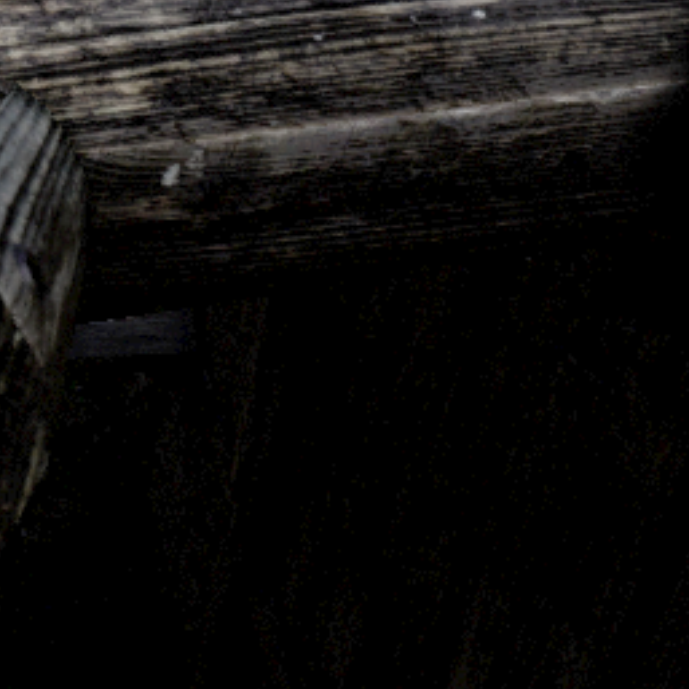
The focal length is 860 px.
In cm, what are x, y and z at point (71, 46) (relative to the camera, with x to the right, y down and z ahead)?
(-31, -33, 88)

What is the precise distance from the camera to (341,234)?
103 centimetres

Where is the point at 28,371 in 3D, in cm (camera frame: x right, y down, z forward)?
(-22, 2, 57)

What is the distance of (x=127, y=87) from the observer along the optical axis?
90 centimetres

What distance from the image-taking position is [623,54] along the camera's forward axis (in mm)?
1066

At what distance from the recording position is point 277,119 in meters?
0.94

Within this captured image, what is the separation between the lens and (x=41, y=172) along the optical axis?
0.74 m

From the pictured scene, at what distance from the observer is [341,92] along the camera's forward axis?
3.16 ft

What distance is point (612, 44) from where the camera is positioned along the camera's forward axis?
3.49ft

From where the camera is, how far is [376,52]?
981 mm

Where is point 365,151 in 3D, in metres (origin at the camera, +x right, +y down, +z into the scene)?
(0.02, -0.22, 0.98)

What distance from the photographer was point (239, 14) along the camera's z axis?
37.7 inches
